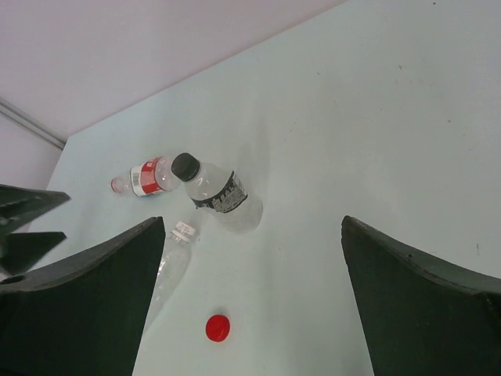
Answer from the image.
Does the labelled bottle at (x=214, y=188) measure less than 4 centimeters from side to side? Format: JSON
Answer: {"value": false}
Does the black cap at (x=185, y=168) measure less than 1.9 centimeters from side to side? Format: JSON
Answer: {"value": false}
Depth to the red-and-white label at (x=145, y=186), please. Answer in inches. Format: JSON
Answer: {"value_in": 22.2}
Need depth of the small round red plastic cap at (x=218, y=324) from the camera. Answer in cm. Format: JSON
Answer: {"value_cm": 39.3}
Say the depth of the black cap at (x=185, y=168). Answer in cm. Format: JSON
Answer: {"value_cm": 34.3}
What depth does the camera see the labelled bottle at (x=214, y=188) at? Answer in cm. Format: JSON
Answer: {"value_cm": 36.5}
